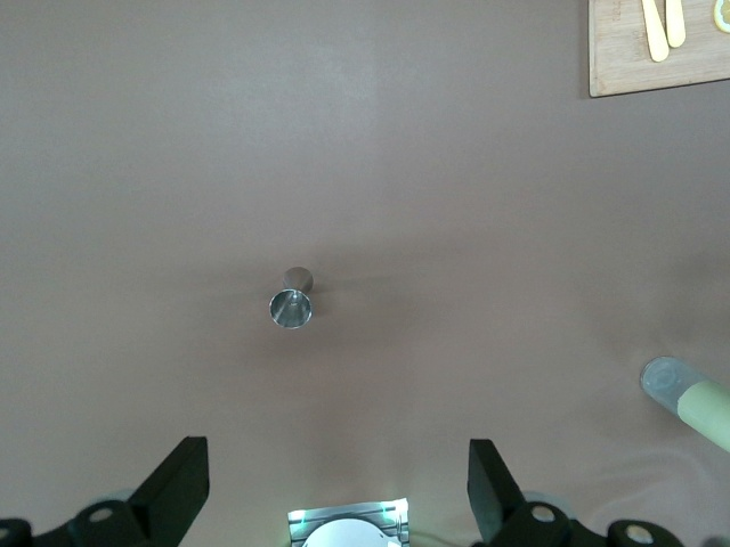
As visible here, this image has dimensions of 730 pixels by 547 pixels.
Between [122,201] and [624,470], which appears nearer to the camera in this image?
[122,201]

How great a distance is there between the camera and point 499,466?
12.8 centimetres

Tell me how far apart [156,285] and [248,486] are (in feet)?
1.148

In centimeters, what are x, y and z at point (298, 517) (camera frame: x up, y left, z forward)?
(-39.6, 11.7, 72.5)

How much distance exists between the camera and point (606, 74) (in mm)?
558

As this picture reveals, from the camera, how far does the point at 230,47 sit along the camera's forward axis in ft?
1.720

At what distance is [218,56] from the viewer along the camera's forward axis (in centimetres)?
52.6

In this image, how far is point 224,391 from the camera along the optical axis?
0.649 metres

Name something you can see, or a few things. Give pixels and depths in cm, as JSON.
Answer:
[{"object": "tall green bottle", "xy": [690, 401], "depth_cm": 61.7}, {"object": "wooden cutting board", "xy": [639, 70], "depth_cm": 55.7}, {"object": "small metal jigger", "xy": [292, 299], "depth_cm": 50.7}]

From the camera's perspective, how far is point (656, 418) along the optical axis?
0.735 m

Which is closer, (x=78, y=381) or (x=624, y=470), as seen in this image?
(x=78, y=381)

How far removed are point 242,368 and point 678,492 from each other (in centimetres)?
79.3

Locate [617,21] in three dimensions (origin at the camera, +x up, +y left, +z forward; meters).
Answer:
(0.317, -0.306, 0.539)

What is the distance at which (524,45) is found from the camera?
0.553 meters

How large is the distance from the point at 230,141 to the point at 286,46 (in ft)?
0.439

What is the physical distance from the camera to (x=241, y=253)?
59.5cm

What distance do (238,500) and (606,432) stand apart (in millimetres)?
615

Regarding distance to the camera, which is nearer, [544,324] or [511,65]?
[511,65]
